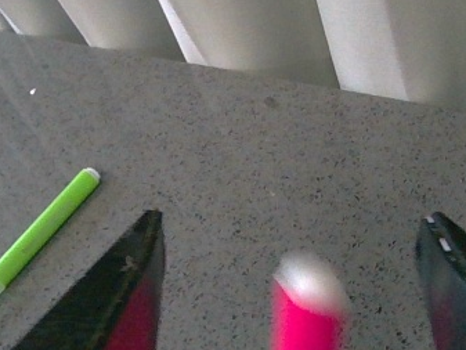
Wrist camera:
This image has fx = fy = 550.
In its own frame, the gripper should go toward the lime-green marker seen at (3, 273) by 161 mm left and 206 mm down.
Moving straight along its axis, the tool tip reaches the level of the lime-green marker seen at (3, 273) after 179 mm.
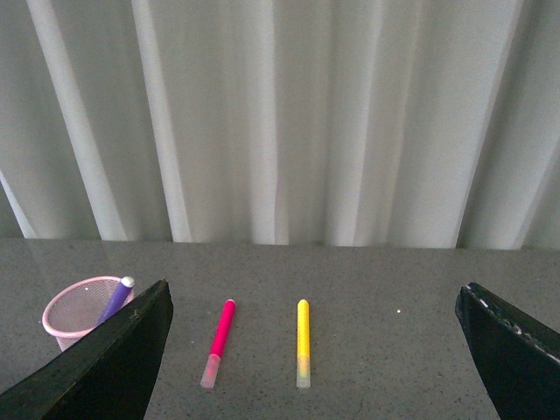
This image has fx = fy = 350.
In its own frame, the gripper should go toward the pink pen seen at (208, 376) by 92 mm left and 296 mm down.
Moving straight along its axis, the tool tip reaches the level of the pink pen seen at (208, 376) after 178 mm.
